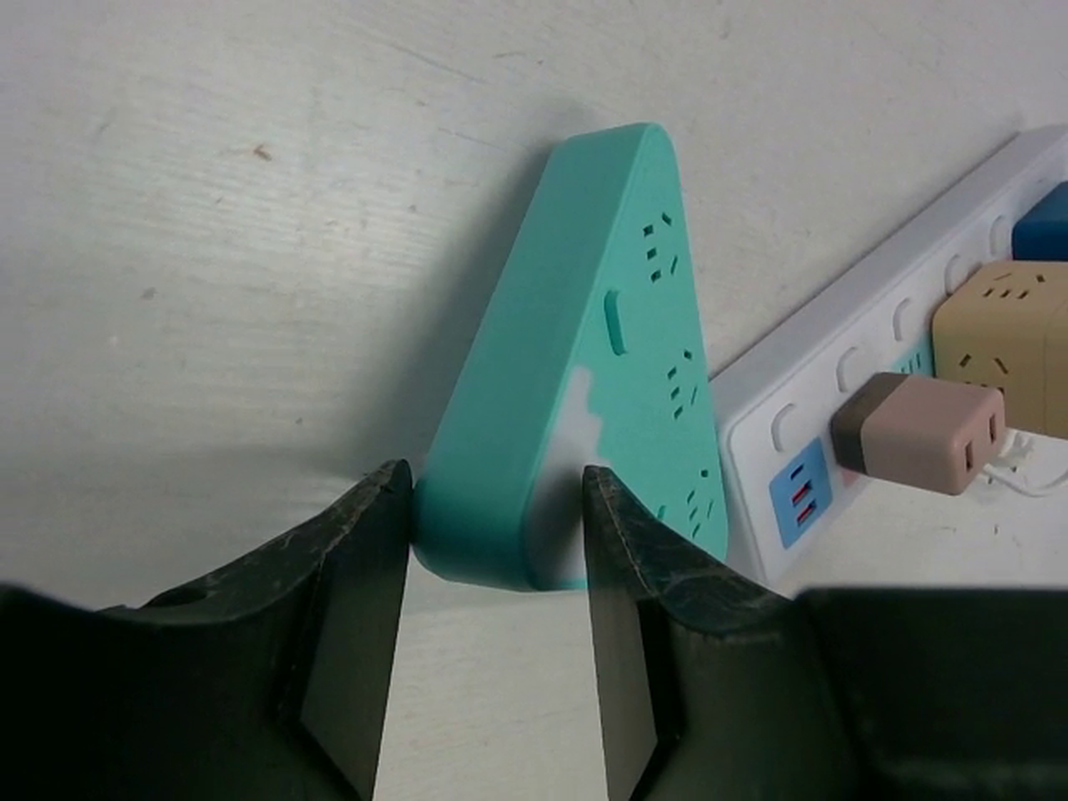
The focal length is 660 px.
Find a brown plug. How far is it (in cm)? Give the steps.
Pixel: (916, 434)
Opposite edges: (908, 485), (926, 378)
Span in pixels = √((926 − 908)² + (485 − 378)²) = 109 px
Actual span ≈ 4.3 cm
Depth = focal length × actual span / span in pixels = 660 × 4.3 / 109 = 26.0 cm
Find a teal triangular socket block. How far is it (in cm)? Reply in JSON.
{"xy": [584, 369], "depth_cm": 14.8}
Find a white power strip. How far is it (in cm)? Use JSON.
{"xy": [885, 301], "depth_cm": 26.1}
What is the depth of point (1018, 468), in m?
0.443
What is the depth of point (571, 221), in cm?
16.4
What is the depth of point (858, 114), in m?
0.279
